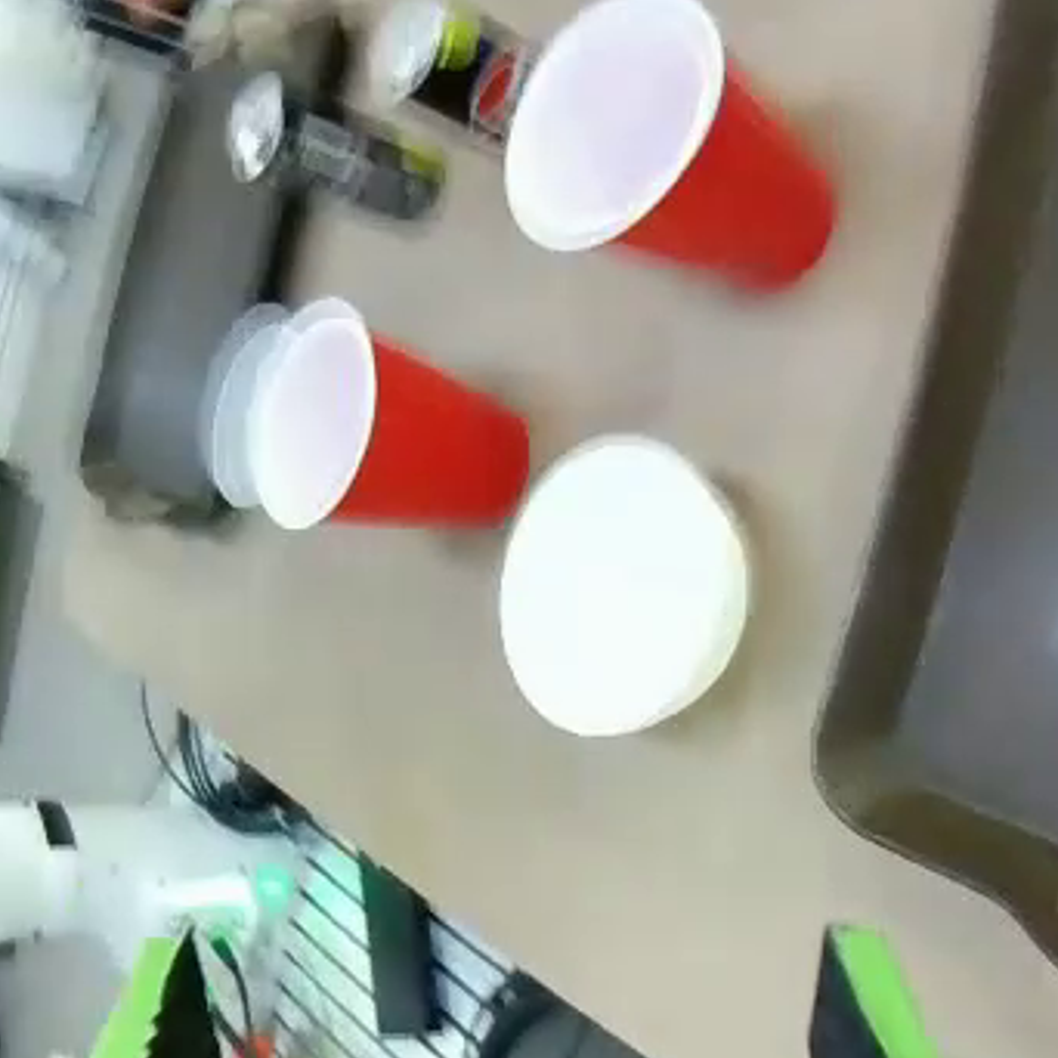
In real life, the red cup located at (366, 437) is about 0.128 m long.
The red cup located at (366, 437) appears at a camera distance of 0.465 m.
